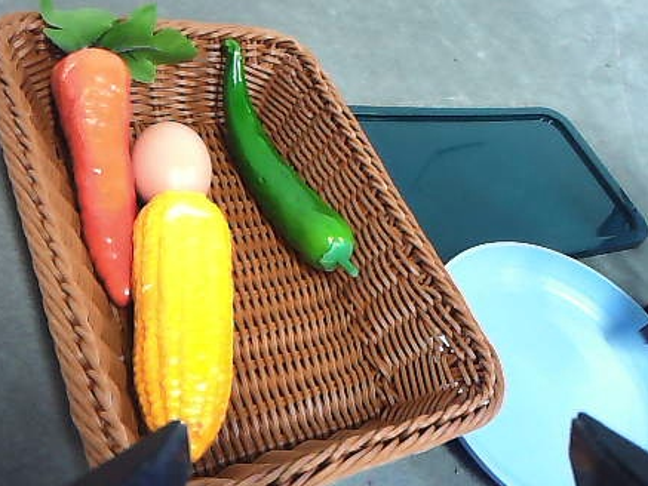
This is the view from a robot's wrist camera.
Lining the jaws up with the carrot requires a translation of 145 millimetres left and 3 millimetres up.
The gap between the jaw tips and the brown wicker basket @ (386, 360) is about 255 millimetres.
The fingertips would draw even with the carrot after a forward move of 238 millimetres.
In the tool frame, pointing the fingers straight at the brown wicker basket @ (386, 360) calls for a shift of 2 millimetres right and 107 millimetres down.
